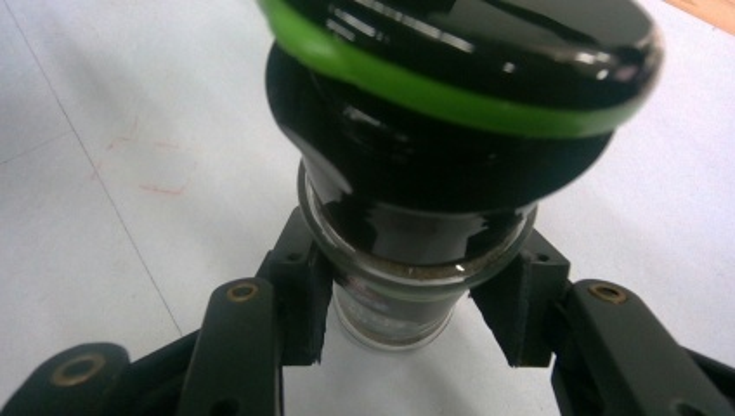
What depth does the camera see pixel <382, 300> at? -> 6.4 cm
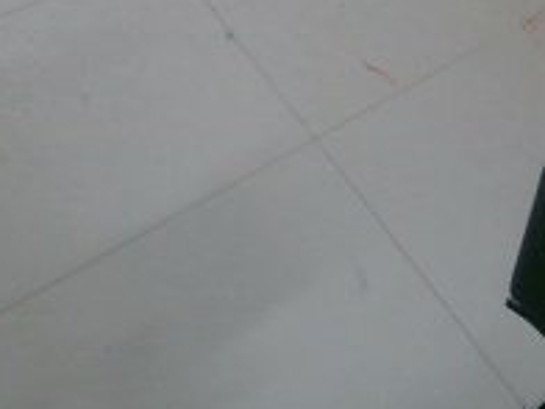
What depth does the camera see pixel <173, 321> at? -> 17.1 cm
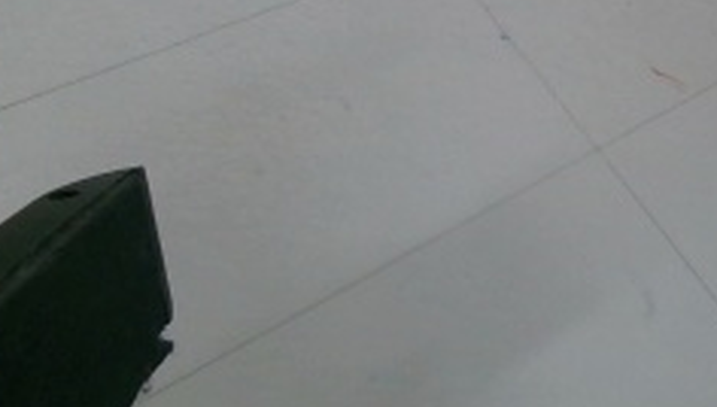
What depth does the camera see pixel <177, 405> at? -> 16.3 cm
